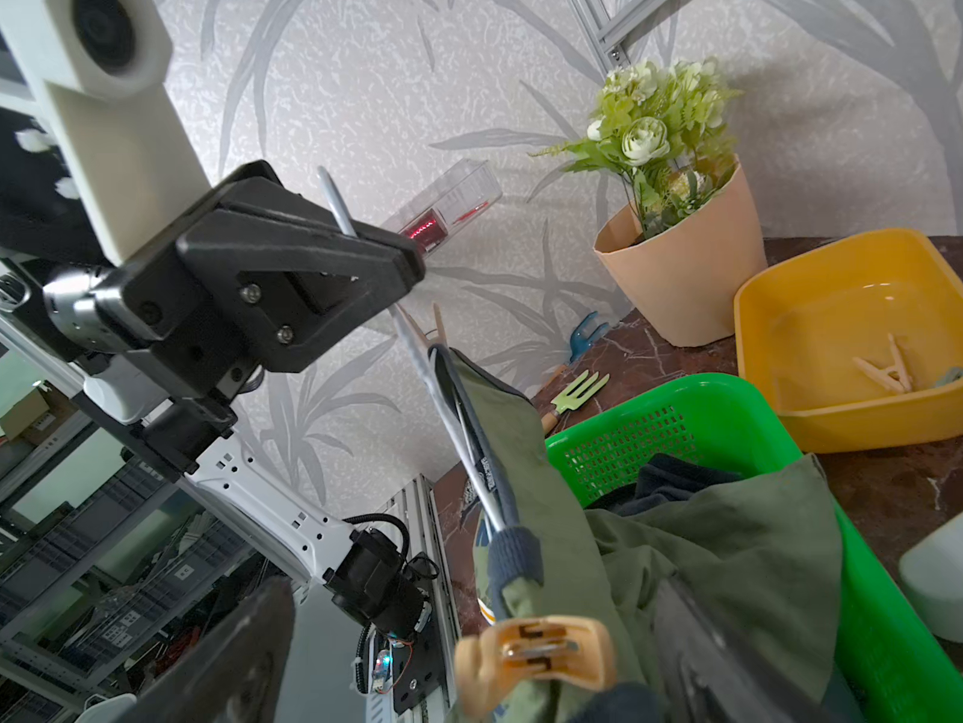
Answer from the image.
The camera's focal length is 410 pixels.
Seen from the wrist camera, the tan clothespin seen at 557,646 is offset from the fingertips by 2 cm to the right.
